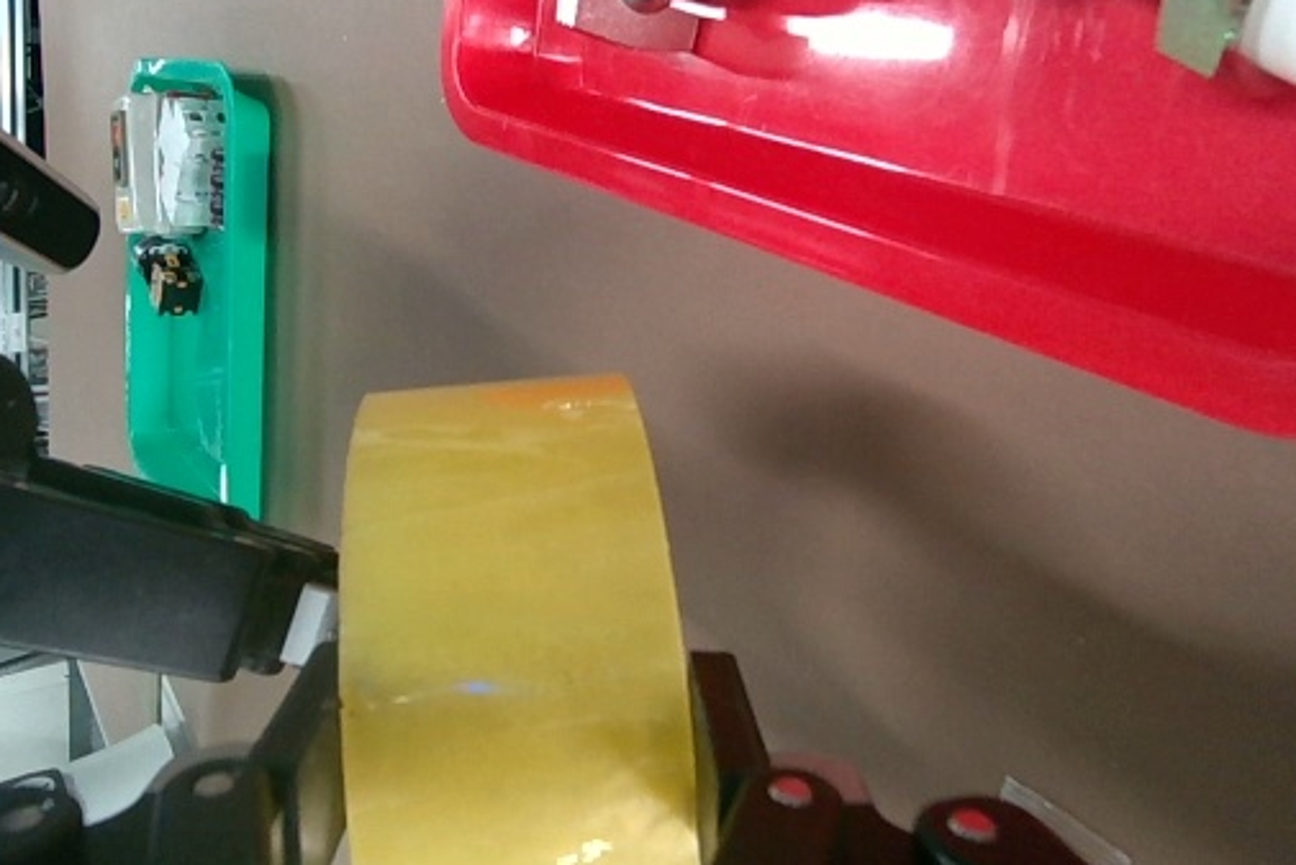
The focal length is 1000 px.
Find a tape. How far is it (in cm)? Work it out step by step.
Position in the image: (517, 681)
Edge pixels: (342, 680), (682, 660)
Size in pixels = √((682 − 342)² + (680 − 660)²) = 341 px
Physical size ≈ 4.7 cm
Depth = focal length × physical size ÷ size in pixels = 1000 × 4.7 ÷ 341 = 13.8 cm
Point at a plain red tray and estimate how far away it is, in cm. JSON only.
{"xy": [966, 137], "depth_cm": 23.5}
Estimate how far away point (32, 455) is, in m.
0.234
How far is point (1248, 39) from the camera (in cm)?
15.1
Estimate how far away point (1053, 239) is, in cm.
20.8
